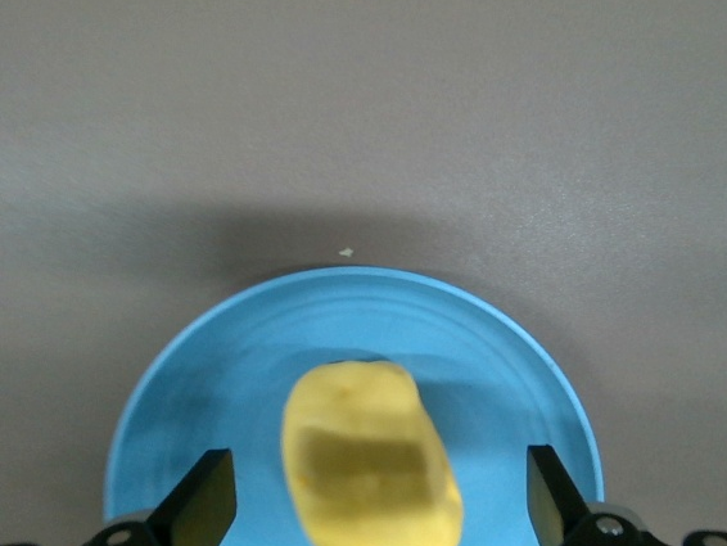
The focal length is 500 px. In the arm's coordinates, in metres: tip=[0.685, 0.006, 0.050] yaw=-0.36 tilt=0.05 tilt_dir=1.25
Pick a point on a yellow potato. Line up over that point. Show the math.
Yellow potato: at (373, 484)
Spot straight below the gripper: (386, 424)
Gap right in the image ~ -0.005 m
Gap up in the image ~ -0.022 m
Image right, in the arm's axes = (cos(yaw), sin(yaw)) = (cos(-0.36), sin(-0.36)) = (0.936, -0.352)
Image up, in the arm's axes = (-sin(yaw), cos(yaw)) = (0.352, 0.936)
Move = gap right * image right + gap up * image up = -0.005 * (0.936, -0.352) + (-0.022) * (0.352, 0.936) = (-0.012, -0.019) m
Target = tip + move = (0.685, 0.006) + (-0.012, -0.019) = (0.673, -0.013) m
Length of the move = sqrt((-0.012)**2 + (-0.019)**2) = 0.022 m
Lined up before moving (within 0.02 m)? 0.022 >= 0.02, so no
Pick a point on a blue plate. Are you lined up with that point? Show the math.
Blue plate: at (497, 397)
Spot straight below the gripper: (386, 424)
Gap right in the image ~ 0.047 m
Gap up in the image ~ 0.005 m
Image right, in the arm's axes = (cos(yaw), sin(yaw)) = (cos(-0.36), sin(-0.36)) = (0.936, -0.352)
Image up, in the arm's axes = (-sin(yaw), cos(yaw)) = (0.352, 0.936)
Move = gap right * image right + gap up * image up = 0.047 * (0.936, -0.352) + 0.005 * (0.352, 0.936) = (0.046, -0.012) m
Target = tip + move = (0.685, 0.006) + (0.046, -0.012) = (0.731, -0.006) m
Length of the move = sqrt(0.046**2 + (-0.012)**2) = 0.048 m
Lined up (within 0.02 m)? 0.048 >= 0.02, so no
